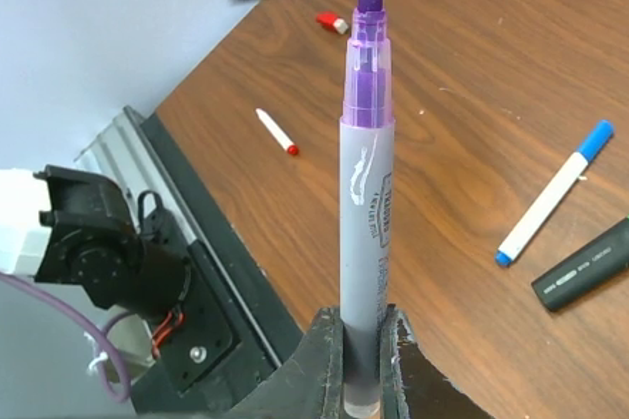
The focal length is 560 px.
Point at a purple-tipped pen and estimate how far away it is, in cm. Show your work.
Pixel: (367, 173)
Endpoints: (339, 198), (392, 198)
Apparent size = 392 - 339 = 53 px
Real size ~ 1.1 cm
Distance = focal length * real size / apparent size = 560 * 1.1 / 53 = 11.6 cm
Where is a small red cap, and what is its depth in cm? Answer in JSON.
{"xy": [330, 24], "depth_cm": 56.7}
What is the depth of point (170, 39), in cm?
67.2
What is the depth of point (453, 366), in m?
0.38
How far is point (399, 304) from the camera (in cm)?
41.6
